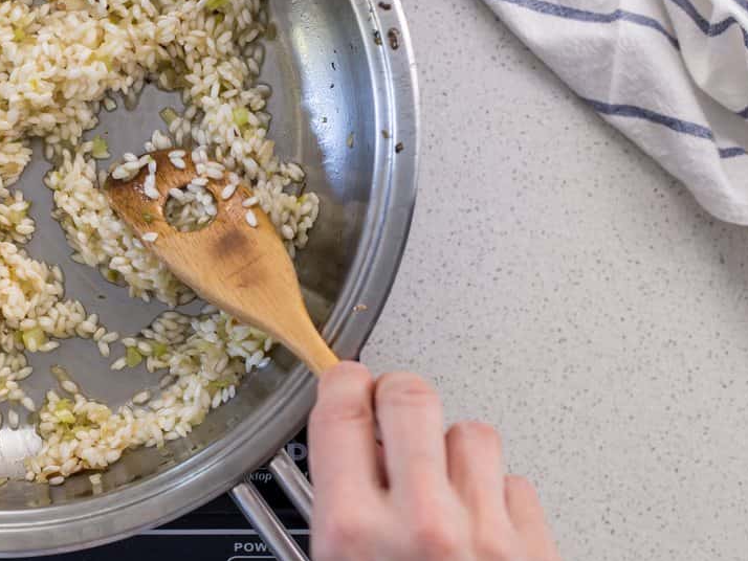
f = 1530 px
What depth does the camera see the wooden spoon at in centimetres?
57.7 cm.
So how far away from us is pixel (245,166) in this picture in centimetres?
61.6 cm.
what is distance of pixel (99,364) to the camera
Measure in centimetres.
62.2 cm.
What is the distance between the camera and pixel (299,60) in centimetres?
62.7 cm.
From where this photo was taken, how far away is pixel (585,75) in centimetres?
63.5 cm.
